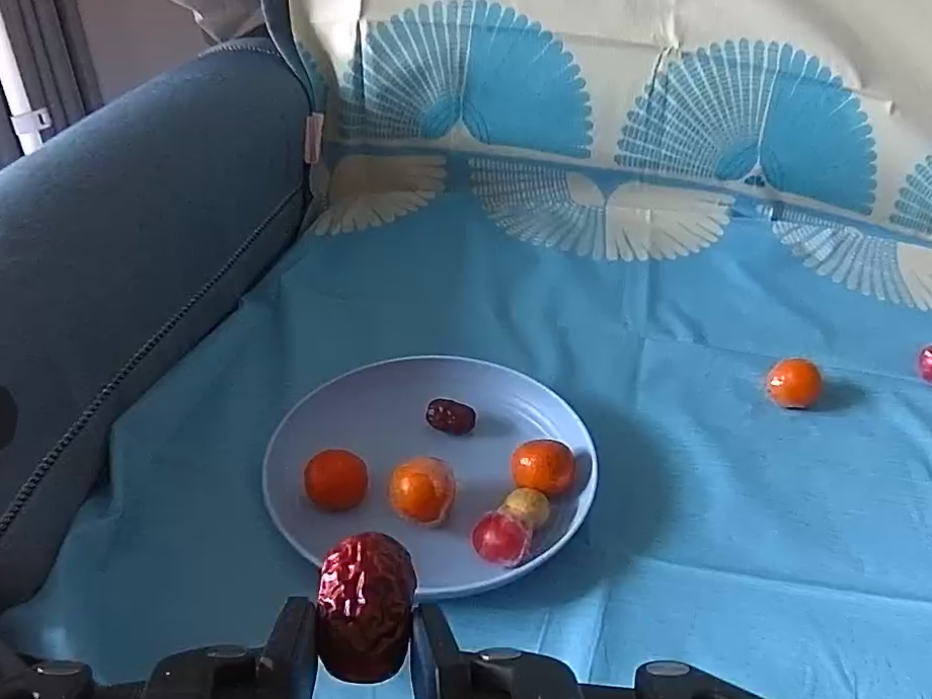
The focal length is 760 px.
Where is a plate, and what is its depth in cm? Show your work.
Location: (370, 414)
Edges: (279, 424), (580, 521)
Size in the image = sqrt((580 - 279)**2 + (521 - 424)**2) = 316 px
Physical size ~ 19.4 cm
Distance = focal length * physical size / size in the image = 760 * 19.4 / 316 = 46.7 cm
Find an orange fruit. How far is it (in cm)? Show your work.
Location: (335, 478)
Edges: (303, 480), (368, 480)
Size in the image = 368 - 303 = 65 px
Physical size ~ 3.8 cm
Distance = focal length * physical size / size in the image = 760 * 3.8 / 65 = 44.4 cm
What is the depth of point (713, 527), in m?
0.412
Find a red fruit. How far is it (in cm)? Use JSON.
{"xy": [370, 578], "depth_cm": 13.3}
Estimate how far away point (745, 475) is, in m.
0.438
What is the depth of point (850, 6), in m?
0.521
